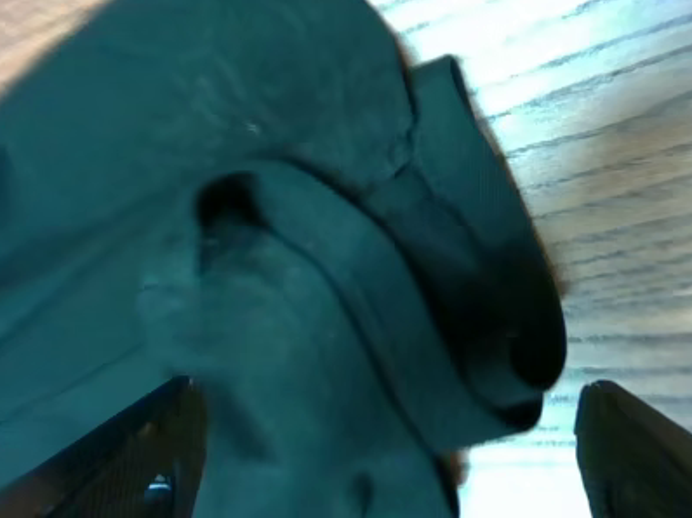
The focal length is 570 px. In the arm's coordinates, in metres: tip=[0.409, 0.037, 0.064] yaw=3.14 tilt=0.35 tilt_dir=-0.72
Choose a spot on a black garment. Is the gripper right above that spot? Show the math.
Black garment: at (223, 181)
Going straight down, the gripper lands at: (453, 280)
Gap right in the image ≈ -0.071 m
Gap up in the image ≈ 0.025 m
Image right, in the arm's axes = (cos(yaw), sin(yaw)) = (cos(3.14), sin(3.14)) = (-1.000, 0.002)
Image up, in the arm's axes = (-sin(yaw), cos(yaw)) = (-0.002, -1.000)
Move = gap right × image right + gap up × image up = -0.071 × (-1.000, 0.002) + 0.025 × (-0.002, -1.000) = (0.071, -0.025) m
Goal = tip + move = (0.409, 0.037) + (0.071, -0.025) = (0.480, 0.012) m
Length of the move = √(0.071² + (-0.025)²) = 0.075 m
Lined up (within 0.02 m)? 0.075 ≥ 0.02, so no
